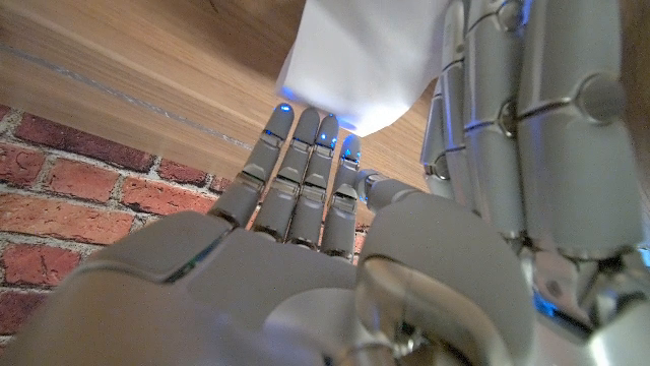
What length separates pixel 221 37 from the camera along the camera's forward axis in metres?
0.146

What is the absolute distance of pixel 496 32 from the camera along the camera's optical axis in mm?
72

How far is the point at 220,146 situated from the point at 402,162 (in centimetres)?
26.3

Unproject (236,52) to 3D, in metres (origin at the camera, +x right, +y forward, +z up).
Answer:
(-0.064, 0.156, 0.089)

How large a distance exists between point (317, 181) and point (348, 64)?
0.067 m

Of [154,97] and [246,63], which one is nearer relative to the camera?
[246,63]

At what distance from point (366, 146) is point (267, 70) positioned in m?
0.121

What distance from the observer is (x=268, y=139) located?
5.02 inches

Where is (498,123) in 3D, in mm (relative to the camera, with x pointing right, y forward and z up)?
(55, 73, 20)

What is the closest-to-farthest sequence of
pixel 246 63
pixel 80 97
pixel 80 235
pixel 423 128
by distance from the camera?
pixel 246 63 → pixel 423 128 → pixel 80 97 → pixel 80 235

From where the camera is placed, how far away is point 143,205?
1.495 feet

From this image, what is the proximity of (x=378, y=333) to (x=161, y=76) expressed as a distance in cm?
25.5

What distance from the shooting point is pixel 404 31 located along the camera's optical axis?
0.114 m

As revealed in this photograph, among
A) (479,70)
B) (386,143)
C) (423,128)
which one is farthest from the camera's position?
(386,143)

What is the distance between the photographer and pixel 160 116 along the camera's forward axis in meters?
0.283

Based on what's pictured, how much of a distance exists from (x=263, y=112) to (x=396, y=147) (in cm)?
13.9

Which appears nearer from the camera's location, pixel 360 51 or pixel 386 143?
pixel 360 51

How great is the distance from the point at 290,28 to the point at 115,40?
0.145m

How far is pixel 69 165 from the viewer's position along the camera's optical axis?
0.406 meters

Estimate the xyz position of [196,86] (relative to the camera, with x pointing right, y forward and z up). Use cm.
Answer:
(-12.1, 20.5, 8.7)

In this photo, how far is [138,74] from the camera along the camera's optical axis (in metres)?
0.207

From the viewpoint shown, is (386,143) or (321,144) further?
(386,143)

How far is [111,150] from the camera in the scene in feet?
1.438
